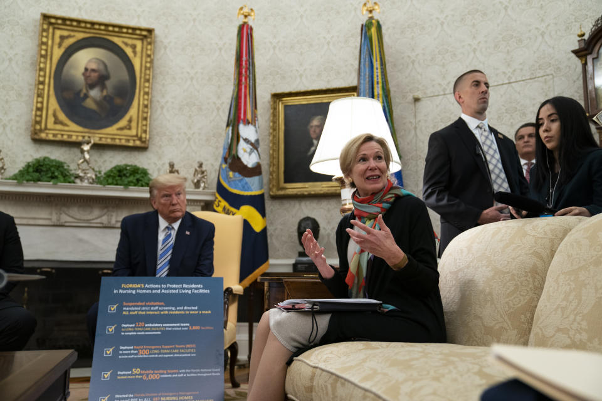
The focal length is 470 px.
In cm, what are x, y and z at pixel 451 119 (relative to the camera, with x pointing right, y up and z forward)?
(146, 78, 456)

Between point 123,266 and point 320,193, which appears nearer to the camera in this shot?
point 123,266

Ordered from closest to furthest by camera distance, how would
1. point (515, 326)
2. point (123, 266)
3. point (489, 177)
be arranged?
1. point (515, 326)
2. point (489, 177)
3. point (123, 266)

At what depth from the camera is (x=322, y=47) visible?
16.6 ft

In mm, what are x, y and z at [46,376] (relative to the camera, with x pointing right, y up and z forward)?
(-792, -550, 1460)

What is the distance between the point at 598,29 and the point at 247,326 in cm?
401

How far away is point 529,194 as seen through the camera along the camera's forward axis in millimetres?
2619

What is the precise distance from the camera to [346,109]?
2.83 m

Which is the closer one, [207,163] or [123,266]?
[123,266]

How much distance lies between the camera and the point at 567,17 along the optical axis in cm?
425

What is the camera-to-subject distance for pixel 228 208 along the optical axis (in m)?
4.38

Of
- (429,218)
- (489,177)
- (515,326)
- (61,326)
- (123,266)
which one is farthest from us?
(61,326)

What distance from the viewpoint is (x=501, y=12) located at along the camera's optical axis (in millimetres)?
4527

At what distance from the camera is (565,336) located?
4.10 ft

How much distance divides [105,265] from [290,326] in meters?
3.35

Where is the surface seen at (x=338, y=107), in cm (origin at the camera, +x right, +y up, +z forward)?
(23, 57, 286)

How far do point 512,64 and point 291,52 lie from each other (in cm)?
224

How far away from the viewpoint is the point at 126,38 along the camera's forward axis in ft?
16.4

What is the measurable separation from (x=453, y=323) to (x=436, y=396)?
826 mm

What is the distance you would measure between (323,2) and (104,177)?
296 cm

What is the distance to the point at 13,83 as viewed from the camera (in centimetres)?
477

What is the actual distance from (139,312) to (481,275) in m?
1.64

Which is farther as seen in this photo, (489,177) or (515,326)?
(489,177)
